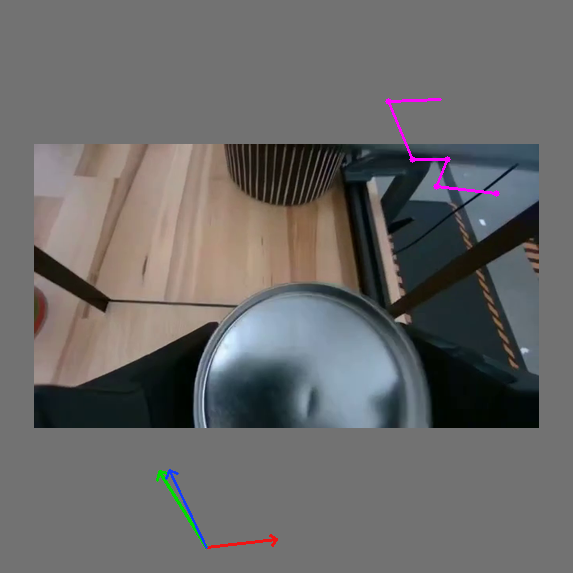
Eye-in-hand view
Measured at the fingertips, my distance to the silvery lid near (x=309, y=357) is 31 mm.
